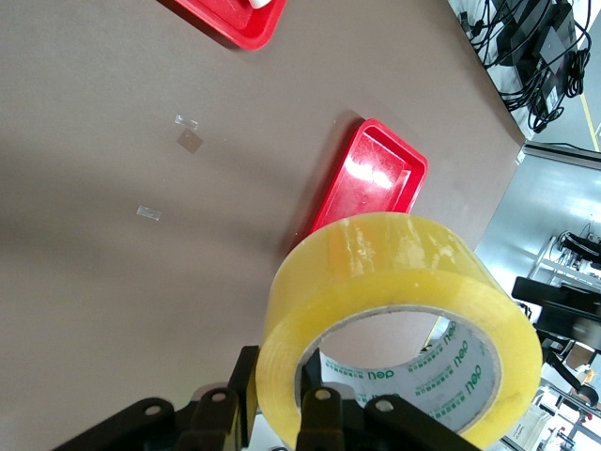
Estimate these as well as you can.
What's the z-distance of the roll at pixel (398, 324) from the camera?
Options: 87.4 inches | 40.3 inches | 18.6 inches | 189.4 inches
40.3 inches
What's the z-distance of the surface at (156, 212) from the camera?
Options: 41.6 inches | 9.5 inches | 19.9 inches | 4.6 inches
19.9 inches
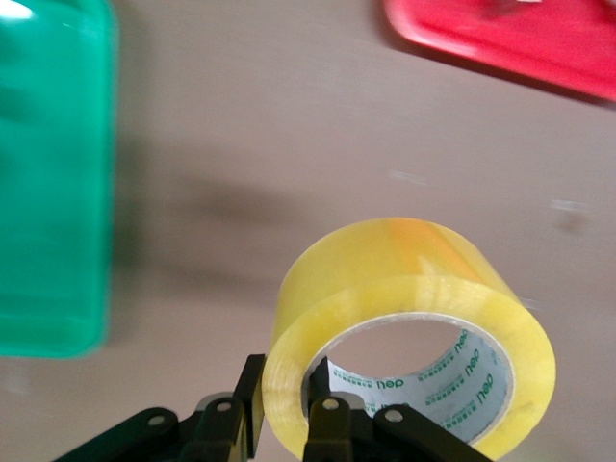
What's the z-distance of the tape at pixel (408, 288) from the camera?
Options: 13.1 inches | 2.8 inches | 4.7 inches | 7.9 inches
4.7 inches
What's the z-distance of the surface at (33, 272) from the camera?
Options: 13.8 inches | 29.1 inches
13.8 inches
